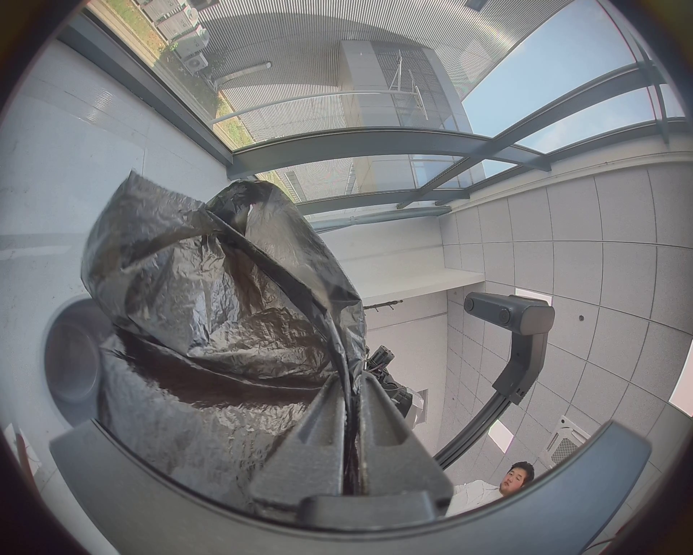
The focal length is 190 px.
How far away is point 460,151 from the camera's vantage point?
3.449ft

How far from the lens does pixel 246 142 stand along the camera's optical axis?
89.7cm

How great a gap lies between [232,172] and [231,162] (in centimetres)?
6.5

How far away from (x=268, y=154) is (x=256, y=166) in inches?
4.10

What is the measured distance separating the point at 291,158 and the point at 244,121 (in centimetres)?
34.7

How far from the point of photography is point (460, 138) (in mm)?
1045

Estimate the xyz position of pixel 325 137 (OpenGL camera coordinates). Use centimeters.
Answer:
(-12.2, 85.7, -98.3)

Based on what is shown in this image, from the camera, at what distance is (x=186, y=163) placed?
622 millimetres

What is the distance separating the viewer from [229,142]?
0.847 meters

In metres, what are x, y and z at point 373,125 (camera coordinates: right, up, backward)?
(0.172, 0.949, -0.968)

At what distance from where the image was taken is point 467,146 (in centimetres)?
107.2

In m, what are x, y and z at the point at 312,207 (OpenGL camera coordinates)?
(-0.424, 0.883, -2.262)

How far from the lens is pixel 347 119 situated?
0.879m

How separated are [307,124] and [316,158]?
207 mm

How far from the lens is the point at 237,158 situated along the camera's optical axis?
0.950m

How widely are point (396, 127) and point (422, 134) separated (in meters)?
0.182

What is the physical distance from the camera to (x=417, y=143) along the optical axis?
102.9 cm

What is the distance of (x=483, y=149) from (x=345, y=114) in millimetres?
1126
